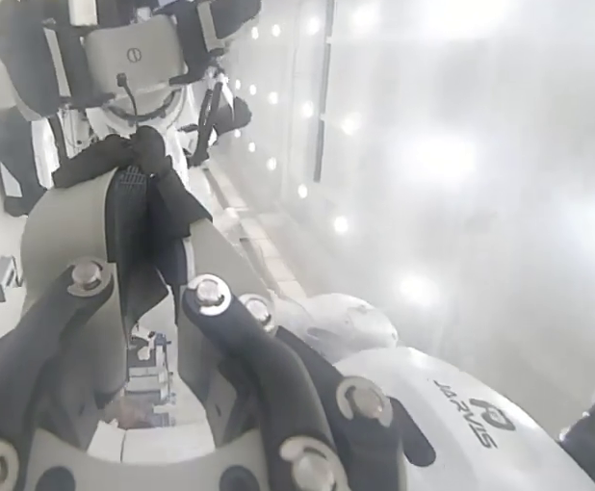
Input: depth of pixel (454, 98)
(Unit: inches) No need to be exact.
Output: It's roughly 203in from the lens.
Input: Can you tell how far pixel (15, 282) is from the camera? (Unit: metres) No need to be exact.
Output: Its depth is about 2.36m.
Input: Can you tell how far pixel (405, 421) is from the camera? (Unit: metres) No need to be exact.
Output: 0.47m from the camera.
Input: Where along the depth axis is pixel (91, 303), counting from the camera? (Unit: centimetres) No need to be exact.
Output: Somewhere near 8cm.
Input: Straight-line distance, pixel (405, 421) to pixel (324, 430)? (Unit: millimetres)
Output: Around 422mm, point to point.
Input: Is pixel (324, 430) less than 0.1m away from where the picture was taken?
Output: Yes
